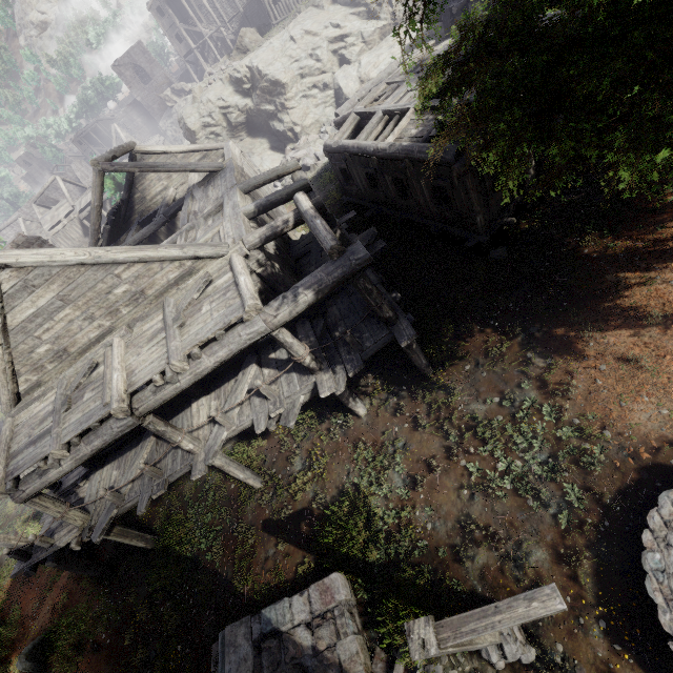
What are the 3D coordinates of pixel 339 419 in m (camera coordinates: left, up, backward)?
(-0.09, -2.74, -11.17)

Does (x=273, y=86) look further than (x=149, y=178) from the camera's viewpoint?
Yes

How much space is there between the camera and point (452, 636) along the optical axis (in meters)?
3.29

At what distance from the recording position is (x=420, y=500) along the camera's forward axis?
857 cm

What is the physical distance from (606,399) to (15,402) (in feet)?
52.7

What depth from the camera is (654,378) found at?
24.2ft

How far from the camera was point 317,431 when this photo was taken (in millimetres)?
11367

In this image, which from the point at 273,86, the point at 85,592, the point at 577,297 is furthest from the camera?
the point at 273,86

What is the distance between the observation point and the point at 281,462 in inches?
452

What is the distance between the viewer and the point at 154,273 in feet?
29.2

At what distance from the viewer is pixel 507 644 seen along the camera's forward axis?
18.1 feet

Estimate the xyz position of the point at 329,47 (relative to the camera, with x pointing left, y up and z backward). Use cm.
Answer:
(48, 2025, -2361)

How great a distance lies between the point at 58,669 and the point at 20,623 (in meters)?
4.75

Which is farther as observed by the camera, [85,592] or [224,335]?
[85,592]

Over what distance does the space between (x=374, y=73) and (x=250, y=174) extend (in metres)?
12.0

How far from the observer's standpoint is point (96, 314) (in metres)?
9.20

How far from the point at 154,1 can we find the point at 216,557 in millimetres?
59038

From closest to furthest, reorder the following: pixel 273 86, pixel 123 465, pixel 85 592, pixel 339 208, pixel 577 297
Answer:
pixel 577 297
pixel 123 465
pixel 85 592
pixel 339 208
pixel 273 86

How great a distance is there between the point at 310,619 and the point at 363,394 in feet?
19.4

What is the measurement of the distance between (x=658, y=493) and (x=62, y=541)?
1541 cm

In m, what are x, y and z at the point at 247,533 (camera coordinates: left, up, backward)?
(2.77, -6.16, -10.51)

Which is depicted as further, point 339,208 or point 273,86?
point 273,86

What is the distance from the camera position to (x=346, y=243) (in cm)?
973
